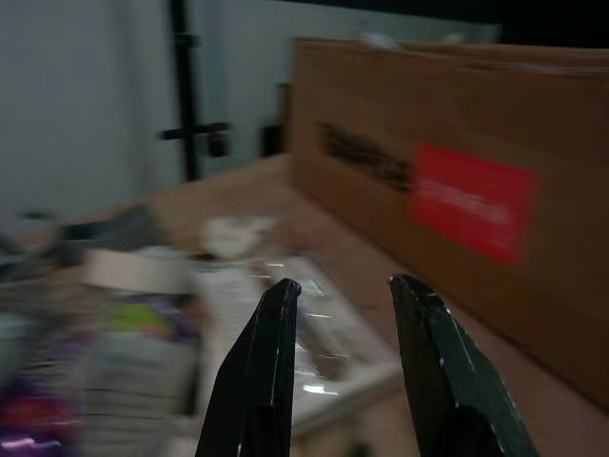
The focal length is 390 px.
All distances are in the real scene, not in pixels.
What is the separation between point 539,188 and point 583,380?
0.125 metres

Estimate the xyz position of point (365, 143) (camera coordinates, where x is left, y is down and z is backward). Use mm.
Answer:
(-54, -78, -376)

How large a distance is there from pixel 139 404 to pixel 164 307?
0.248 ft

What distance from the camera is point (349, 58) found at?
373 mm

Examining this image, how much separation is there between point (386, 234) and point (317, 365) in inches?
7.16

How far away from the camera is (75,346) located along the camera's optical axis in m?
0.179

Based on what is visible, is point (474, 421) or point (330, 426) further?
point (330, 426)

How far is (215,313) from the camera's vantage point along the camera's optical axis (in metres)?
0.252

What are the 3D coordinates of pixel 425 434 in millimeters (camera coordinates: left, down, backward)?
(-23, 41, -75)

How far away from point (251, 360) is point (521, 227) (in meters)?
0.237

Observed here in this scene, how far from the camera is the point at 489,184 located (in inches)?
10.60

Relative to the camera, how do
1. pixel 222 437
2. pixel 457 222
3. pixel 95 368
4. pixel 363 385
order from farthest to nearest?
1. pixel 457 222
2. pixel 363 385
3. pixel 95 368
4. pixel 222 437

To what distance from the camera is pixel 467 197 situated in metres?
0.287

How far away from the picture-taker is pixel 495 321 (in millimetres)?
290

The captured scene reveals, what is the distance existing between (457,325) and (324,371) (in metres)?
0.159

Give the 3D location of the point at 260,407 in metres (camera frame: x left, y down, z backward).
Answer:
(0.009, 0.031, -0.065)

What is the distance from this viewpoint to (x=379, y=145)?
1.181 ft

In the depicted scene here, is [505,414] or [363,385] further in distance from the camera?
[363,385]

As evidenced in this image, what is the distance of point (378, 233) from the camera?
1.277 feet

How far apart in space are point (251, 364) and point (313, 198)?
42.1cm

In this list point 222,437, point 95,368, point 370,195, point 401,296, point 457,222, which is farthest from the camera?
point 370,195

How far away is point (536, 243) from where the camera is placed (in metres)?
0.250

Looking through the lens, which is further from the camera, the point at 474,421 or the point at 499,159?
the point at 499,159
